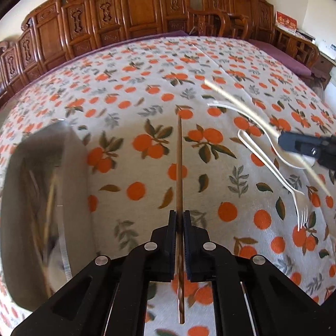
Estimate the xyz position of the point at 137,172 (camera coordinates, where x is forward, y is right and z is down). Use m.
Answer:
(0.175, -0.034, 0.004)

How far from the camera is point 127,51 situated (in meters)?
0.394

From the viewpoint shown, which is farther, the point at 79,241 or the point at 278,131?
the point at 278,131

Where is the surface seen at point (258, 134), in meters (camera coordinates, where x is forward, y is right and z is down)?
(0.193, 0.126, -0.048)

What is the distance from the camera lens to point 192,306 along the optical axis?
0.337 feet

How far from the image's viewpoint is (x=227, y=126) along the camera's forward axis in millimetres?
202

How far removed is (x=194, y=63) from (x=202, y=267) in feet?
1.264

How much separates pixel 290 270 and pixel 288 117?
9.64 inches

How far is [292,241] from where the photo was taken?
0.120 m

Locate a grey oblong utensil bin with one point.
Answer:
(38,207)

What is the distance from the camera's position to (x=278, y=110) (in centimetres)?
22.2

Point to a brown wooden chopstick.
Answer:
(179, 160)

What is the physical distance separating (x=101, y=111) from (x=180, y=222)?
217 millimetres

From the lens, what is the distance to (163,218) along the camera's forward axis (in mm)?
148

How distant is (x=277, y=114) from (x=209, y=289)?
0.908 feet

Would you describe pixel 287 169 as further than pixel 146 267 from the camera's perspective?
Yes

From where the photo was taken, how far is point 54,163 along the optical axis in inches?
7.37

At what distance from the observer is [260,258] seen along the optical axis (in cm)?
6.0

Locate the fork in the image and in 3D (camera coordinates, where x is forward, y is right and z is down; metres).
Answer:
[283, 181], at (0.146, 0.132, 0.014)
